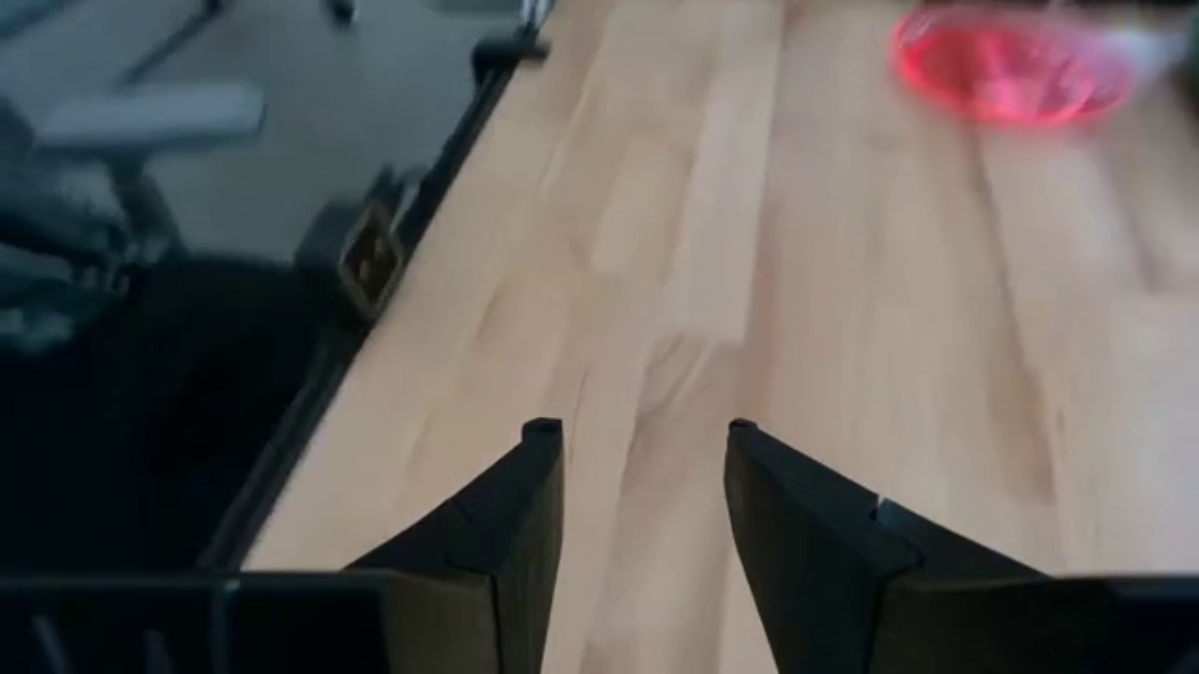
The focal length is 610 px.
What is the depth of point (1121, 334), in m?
0.31
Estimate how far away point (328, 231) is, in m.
0.29
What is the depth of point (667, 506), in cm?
26.2
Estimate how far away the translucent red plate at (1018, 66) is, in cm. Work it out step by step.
Physical span ≈ 16.5 cm
Edge pixels: (894, 56), (1131, 76)
Span in the image = √((1131 − 894)² + (76 − 56)²) = 238 px
Depth = focal length × physical span ÷ span in the image = 610 × 16.5 ÷ 238 = 42.3 cm
